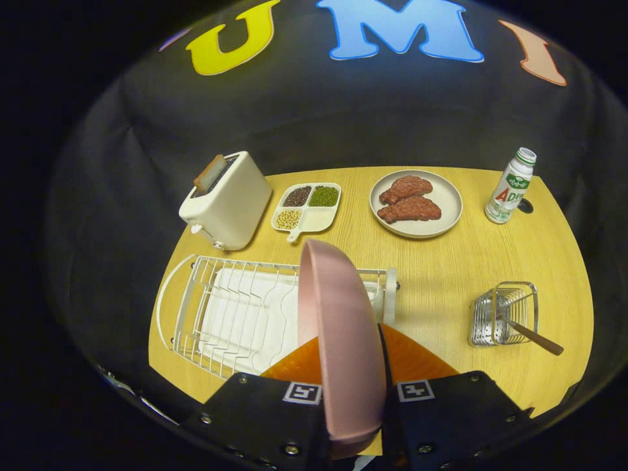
Pick the nearer of the bottle at (511, 186) and the rack at (231, 307). -> the bottle
Depth-wise, the plate at (341, 340) or the toaster at (226, 199): which comes first? -> the plate
What's the camera's distance to the table at (433, 275)? -> about 30.9 centimetres
Let me check the distance from the table at (433, 275) to the toaster at (226, 199). -> about 41.2 centimetres
How far away does the spot at pixel (376, 252) sit from the point where this was shot? -> about 37.0 centimetres
What's the distance from my viewpoint to the spot at pixel (517, 275)? -> about 24.3 centimetres
